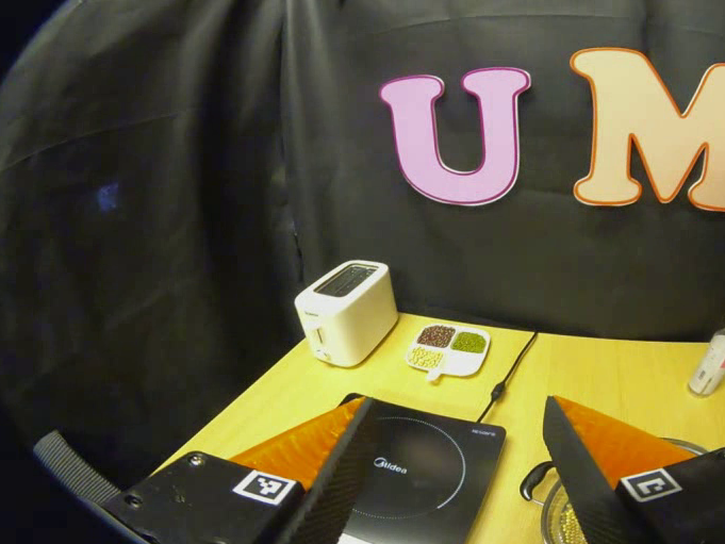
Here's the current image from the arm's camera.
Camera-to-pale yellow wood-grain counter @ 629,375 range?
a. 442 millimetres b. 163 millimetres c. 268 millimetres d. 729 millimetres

a. 442 millimetres

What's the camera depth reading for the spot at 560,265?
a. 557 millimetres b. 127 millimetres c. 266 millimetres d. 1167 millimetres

a. 557 millimetres

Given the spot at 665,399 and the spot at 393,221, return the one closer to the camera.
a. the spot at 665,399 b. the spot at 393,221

a. the spot at 665,399

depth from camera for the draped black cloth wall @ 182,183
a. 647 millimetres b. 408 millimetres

a. 647 millimetres

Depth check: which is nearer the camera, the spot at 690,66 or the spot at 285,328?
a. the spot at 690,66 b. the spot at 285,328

a. the spot at 690,66

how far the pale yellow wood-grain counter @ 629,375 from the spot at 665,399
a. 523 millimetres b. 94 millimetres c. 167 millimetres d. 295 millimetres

b. 94 millimetres

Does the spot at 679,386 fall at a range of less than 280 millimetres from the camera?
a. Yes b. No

b. No

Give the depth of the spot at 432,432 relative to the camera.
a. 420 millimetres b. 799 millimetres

a. 420 millimetres

